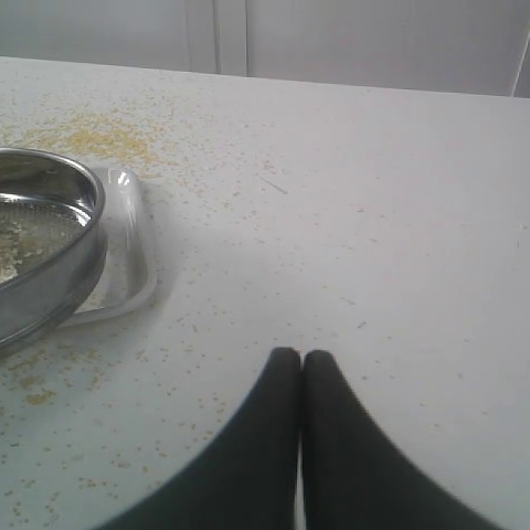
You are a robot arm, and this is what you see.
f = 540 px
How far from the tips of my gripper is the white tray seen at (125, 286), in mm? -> About 284 mm.
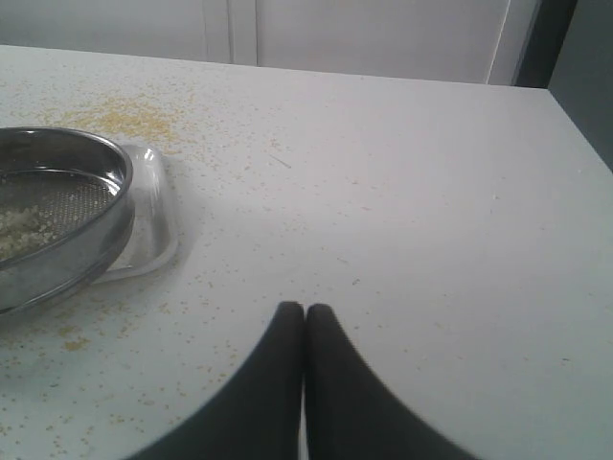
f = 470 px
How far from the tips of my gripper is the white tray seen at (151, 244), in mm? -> About 287 mm.
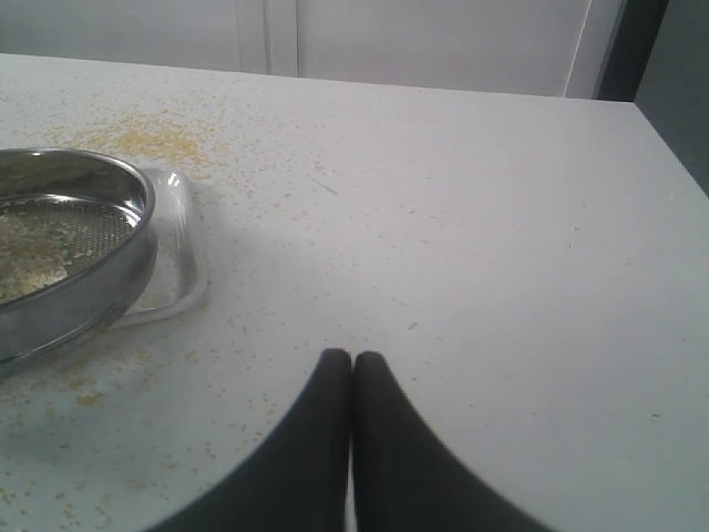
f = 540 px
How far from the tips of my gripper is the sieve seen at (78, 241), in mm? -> About 345 mm.
